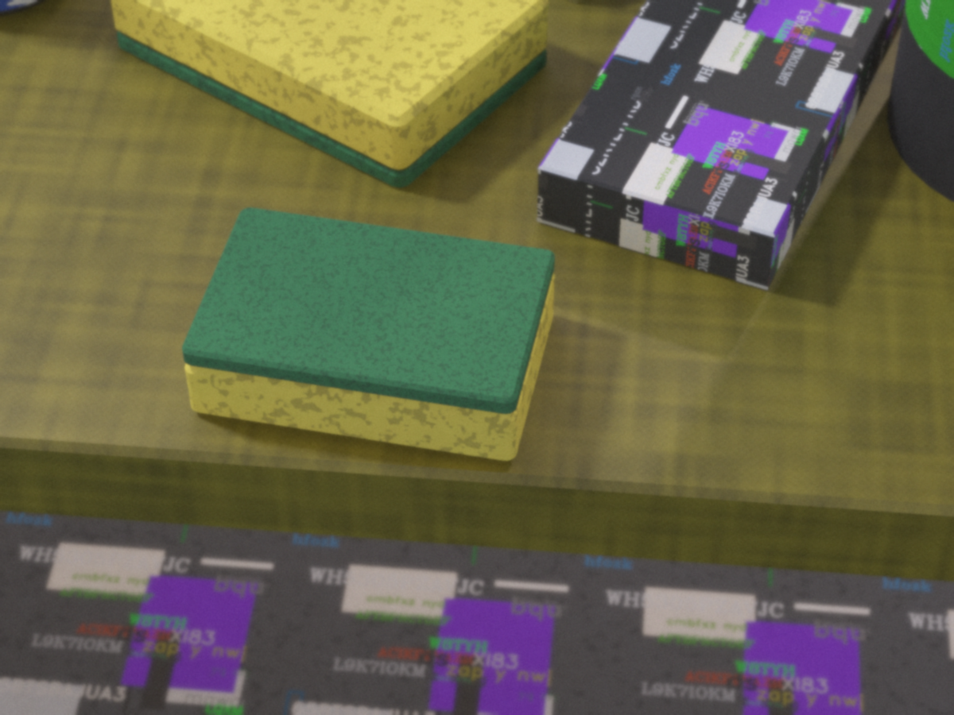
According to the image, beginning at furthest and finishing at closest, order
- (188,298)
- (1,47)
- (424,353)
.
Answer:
(1,47) > (188,298) > (424,353)

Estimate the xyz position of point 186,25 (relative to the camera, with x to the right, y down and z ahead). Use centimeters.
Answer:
(-8.5, -9.7, 61.3)

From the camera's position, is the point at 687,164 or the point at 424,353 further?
the point at 687,164

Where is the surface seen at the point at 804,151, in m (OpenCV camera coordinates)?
(0.090, -0.057, 0.576)

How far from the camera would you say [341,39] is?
605 millimetres

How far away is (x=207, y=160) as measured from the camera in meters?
0.608

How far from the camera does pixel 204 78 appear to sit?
2.050 feet

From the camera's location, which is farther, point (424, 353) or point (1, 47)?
point (1, 47)

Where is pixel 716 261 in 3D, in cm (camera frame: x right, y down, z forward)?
(6.5, -2.6, 56.9)

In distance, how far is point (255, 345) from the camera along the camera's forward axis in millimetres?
522

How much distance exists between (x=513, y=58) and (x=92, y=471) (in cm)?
17.9

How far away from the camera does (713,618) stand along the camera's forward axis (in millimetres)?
1379

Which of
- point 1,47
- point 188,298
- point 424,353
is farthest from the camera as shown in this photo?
point 1,47

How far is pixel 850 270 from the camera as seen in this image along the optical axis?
574 mm

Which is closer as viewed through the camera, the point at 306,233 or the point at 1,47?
the point at 306,233

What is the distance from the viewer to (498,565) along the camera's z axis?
1410 mm

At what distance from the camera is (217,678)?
134.9cm

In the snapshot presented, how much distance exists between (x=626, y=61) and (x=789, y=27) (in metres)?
0.051

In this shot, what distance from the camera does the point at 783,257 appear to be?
0.576m

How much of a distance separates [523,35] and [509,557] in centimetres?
83.3

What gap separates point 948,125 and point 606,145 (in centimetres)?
9.5

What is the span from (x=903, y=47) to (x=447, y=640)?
2.735ft

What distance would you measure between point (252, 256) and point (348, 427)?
0.054 metres
